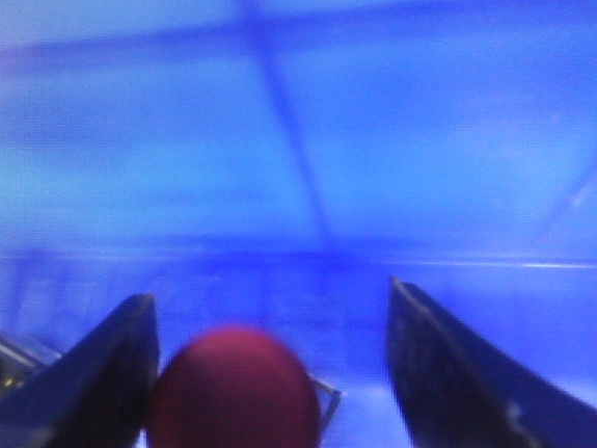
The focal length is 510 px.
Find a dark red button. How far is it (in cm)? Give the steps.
Pixel: (234, 385)
Edge pixels: (154, 387), (316, 387)
Span in the image = 316 - 154 = 162 px
Actual span ~ 3.2 cm
Depth = focal length * actual span / span in the image = 510 * 3.2 / 162 = 10.1 cm
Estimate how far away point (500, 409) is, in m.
0.07
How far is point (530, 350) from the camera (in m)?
0.17
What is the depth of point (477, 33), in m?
0.09
